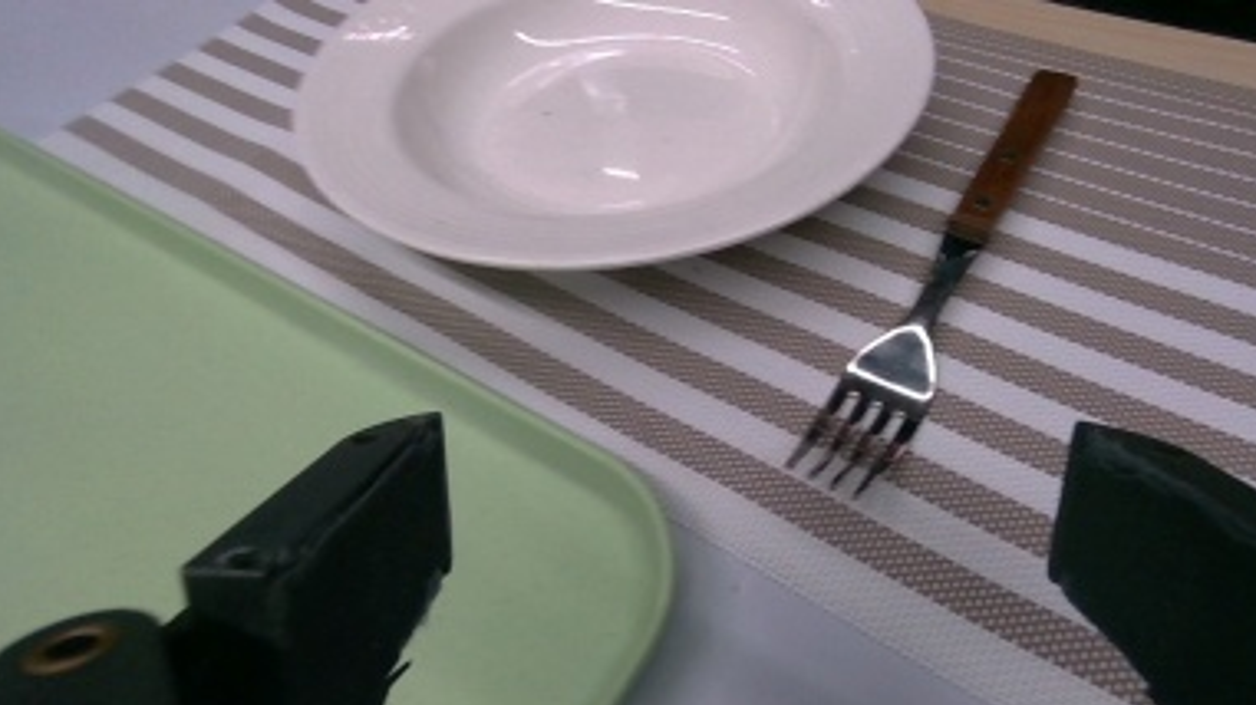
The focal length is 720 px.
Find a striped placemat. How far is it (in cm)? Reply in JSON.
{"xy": [1152, 317], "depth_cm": 20.4}
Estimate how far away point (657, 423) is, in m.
0.195
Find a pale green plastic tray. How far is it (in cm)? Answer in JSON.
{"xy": [176, 380], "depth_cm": 21.3}
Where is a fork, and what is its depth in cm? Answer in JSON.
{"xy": [885, 387], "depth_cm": 19.6}
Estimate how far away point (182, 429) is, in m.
0.202
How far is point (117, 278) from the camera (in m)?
0.241
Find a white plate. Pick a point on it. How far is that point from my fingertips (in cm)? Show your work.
Where the fingertips would meet: pixel (734, 436), depth: about 11.2 cm
White plate: pixel (535, 133), depth: about 26.3 cm
Ahead = object depth - fingertip depth = 26.3 - 11.2 = 15.1 cm
Right of the fingertips: about -6.1 cm
Down from the fingertips: about -10.3 cm
Total distance = sqrt(ahead^2 + right^2 + down^2) = sqrt(15.1^2 + (-6.1)^2 + (-10.3)^2) = 19.3 cm
